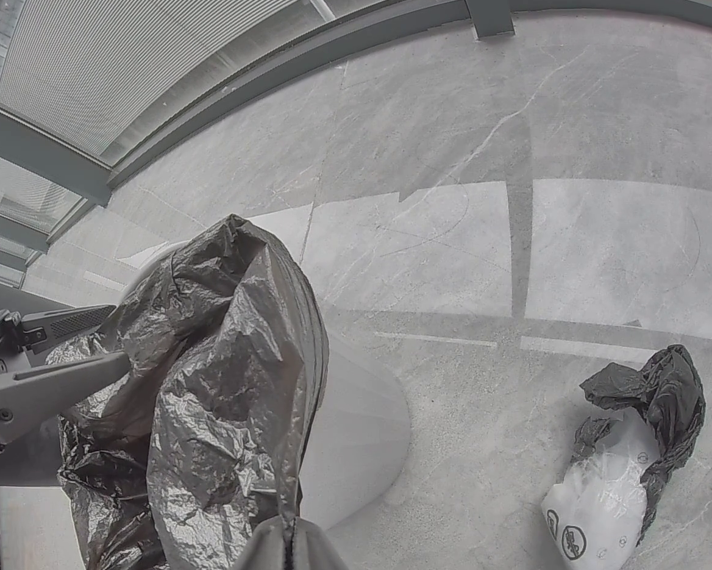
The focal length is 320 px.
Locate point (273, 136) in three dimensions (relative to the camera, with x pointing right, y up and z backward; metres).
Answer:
(-0.159, 0.318, -0.639)

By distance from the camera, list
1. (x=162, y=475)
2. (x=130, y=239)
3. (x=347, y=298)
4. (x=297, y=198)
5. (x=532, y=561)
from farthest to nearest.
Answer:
(x=130, y=239), (x=297, y=198), (x=347, y=298), (x=532, y=561), (x=162, y=475)

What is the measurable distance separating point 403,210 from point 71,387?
399mm

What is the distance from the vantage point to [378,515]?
0.276 meters

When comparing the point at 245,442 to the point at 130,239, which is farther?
the point at 130,239

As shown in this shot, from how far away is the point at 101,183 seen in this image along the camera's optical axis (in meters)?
1.096

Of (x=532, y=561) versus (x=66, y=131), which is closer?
(x=532, y=561)

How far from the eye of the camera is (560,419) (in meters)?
0.256

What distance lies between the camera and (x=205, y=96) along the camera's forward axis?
82.1cm

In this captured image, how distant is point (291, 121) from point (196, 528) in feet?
2.299

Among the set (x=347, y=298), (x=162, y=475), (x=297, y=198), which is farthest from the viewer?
(x=297, y=198)

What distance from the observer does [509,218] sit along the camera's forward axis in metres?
0.356

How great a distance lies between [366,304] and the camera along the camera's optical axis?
389 millimetres

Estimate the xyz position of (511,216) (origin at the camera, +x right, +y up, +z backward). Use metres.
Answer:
(0.176, 0.080, -0.357)

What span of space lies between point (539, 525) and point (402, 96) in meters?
0.599

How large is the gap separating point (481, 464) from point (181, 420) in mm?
279

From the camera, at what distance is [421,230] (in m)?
0.398

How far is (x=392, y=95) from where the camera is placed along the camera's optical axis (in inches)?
20.69

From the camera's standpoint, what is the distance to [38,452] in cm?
24.1

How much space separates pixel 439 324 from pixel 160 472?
302 mm

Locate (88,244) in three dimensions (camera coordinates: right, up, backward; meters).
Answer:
(-1.161, 0.242, -1.104)

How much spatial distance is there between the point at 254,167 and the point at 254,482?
64.3 cm

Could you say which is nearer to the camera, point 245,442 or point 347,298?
point 245,442
